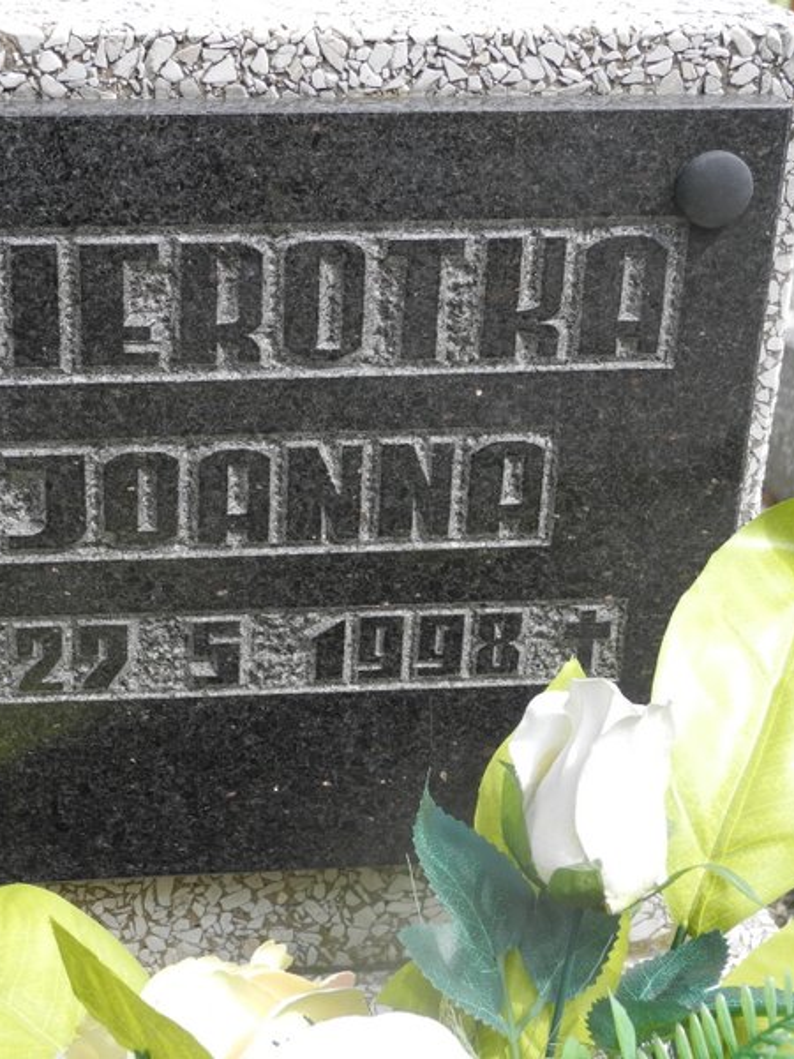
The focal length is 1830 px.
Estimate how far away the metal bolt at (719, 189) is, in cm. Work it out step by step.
Endpoints: (714, 149), (714, 229)
True span ≈ 3.2 cm
Span in pixels = 229 - 149 = 80 px
Distance = focal length · true span / span in pixels = 1830 · 3.2 / 80 = 73.2 cm
